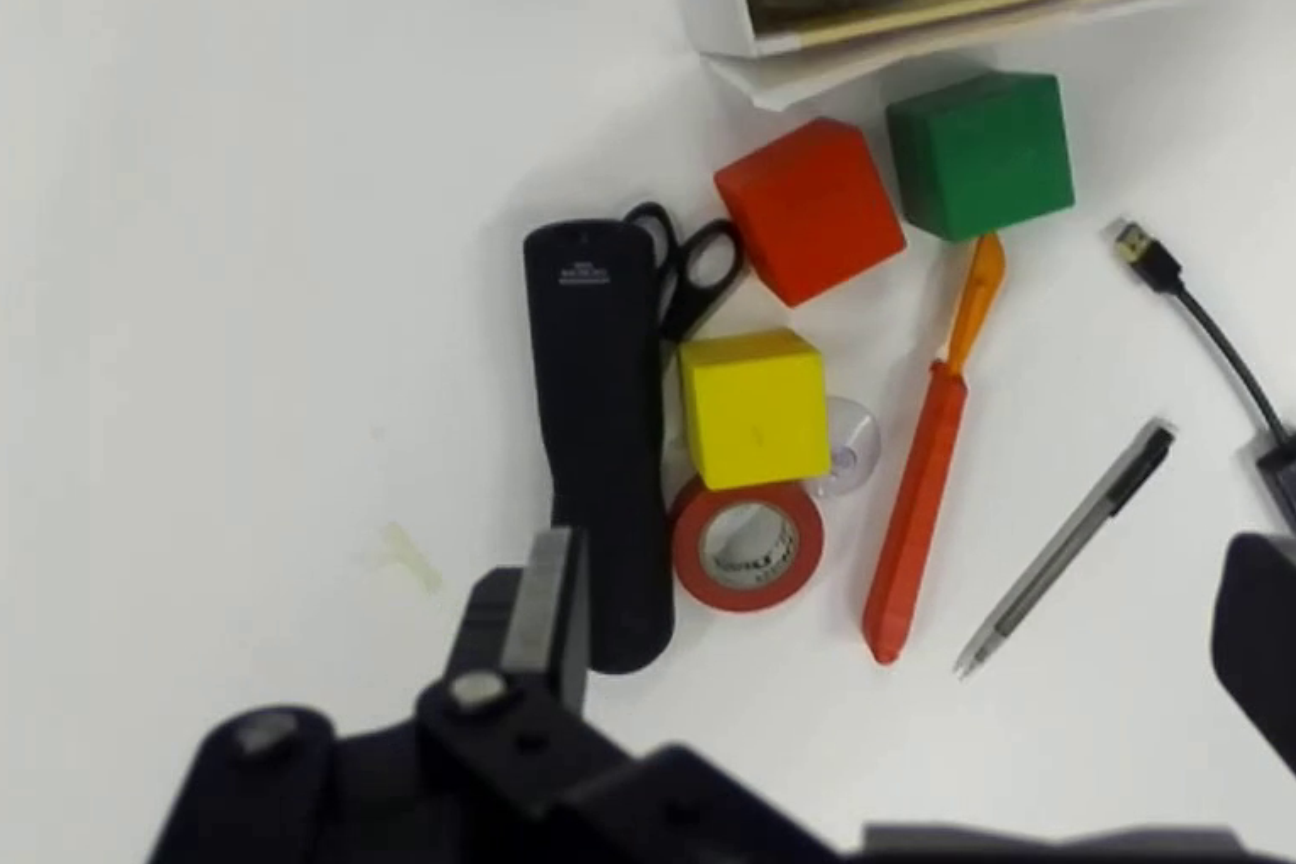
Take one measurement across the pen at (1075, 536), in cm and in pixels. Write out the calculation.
Actual size ~ 14.9 cm
Endpoints: (960, 675), (1169, 424)
Size in pixels = sqrt((1169 - 960)**2 + (675 - 424)**2) = 327 px
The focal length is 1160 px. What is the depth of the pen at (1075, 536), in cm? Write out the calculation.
Distance = focal length * actual size / size in pixels = 1160 * 14.9 / 327 = 52.9 cm
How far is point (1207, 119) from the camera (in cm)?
47.7
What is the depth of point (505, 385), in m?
0.471
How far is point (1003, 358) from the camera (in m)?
0.499
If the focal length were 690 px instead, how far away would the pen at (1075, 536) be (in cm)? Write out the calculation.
Distance = focal length * actual size / size in pixels = 690 * 14.9 / 327 = 31.4 cm
